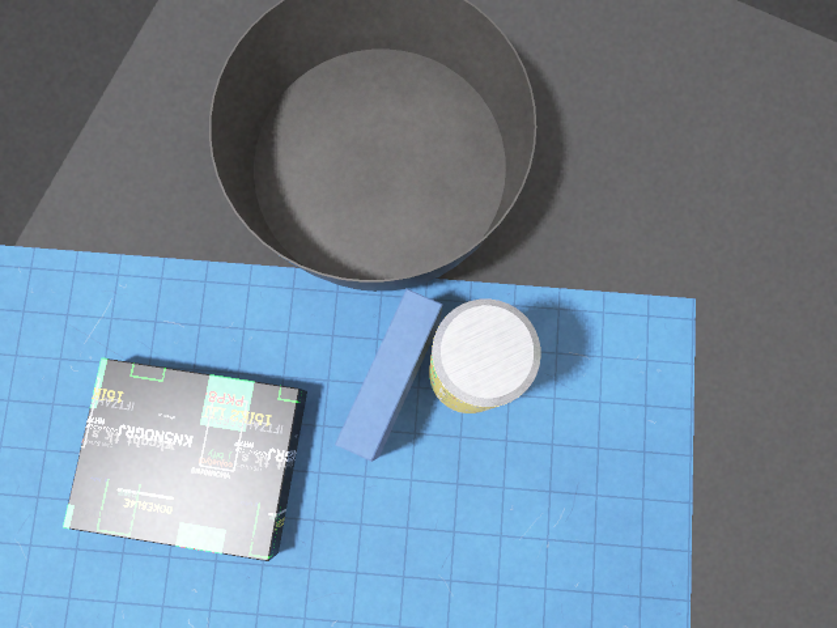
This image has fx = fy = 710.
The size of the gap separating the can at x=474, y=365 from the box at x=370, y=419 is 0.5 cm.
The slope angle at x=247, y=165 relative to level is 80 degrees.
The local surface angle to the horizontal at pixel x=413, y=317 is 0 degrees.
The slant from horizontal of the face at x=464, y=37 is 83 degrees.
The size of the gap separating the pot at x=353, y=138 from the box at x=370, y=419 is 0.5 cm.
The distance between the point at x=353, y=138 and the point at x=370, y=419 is 20.6 cm.
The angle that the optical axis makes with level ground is 81 degrees.
